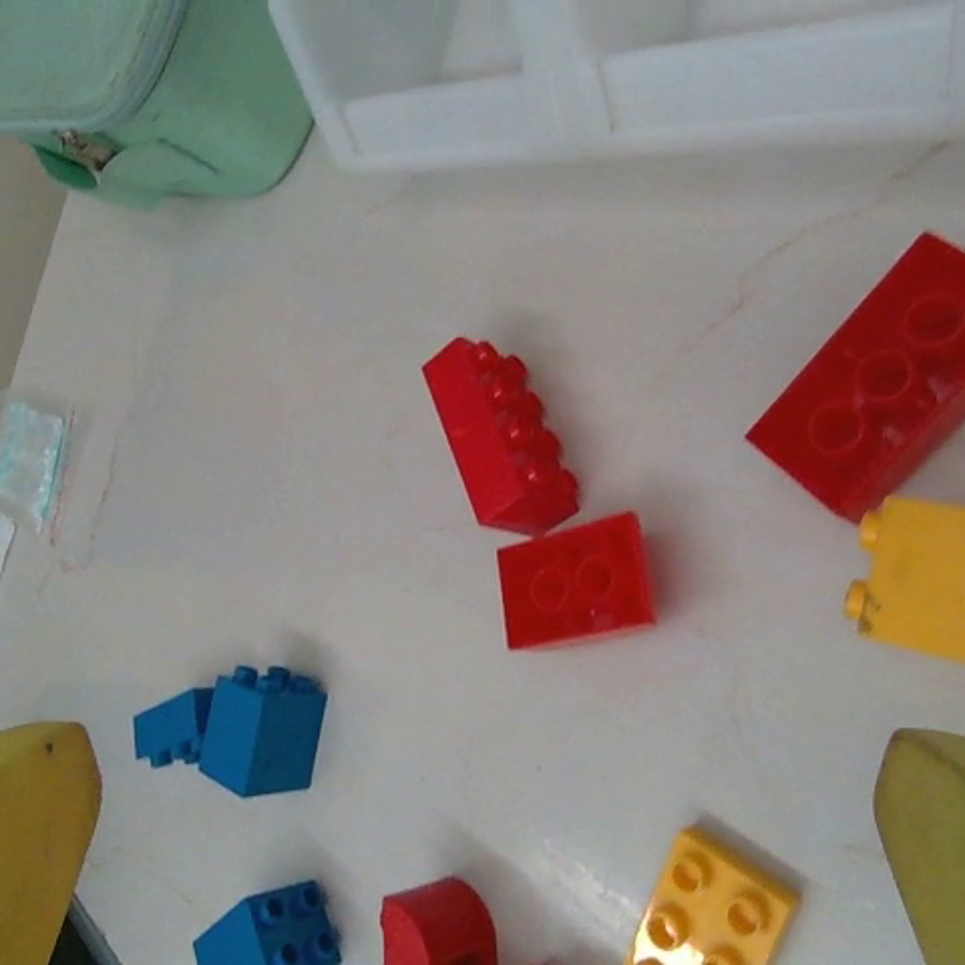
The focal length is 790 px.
For someone behind the camera facing the same way, is the blue lego near 264,718 on their right-hand side?
A. yes B. no

B. no

Which side of the image centre has room free of the blue lego near 264,718, left or right?
A. left B. right

B. right

